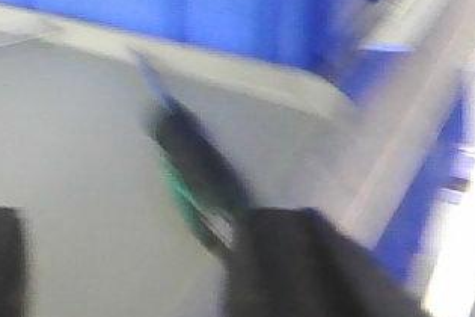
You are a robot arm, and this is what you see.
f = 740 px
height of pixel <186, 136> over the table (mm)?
19 mm
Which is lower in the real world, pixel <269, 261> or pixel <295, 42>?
Pixel <295, 42>
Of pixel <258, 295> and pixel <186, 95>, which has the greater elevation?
Pixel <258, 295>
